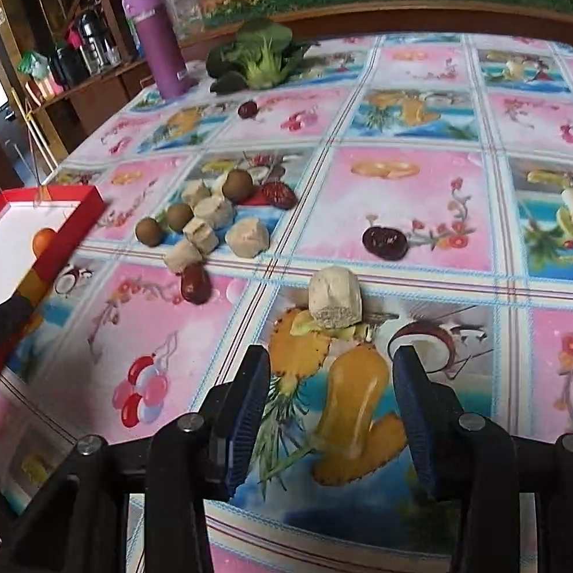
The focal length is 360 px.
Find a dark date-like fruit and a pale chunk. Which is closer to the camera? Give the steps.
Dark date-like fruit: pixel (384, 242), depth ≈ 20.1 cm
Pale chunk: pixel (333, 286), depth ≈ 17.3 cm
Comparison: 17.3 < 20.1
Answer: pale chunk
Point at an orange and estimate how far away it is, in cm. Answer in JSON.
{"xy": [44, 237], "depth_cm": 24.9}
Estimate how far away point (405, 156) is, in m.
0.279
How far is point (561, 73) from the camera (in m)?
0.371
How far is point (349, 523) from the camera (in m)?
0.115
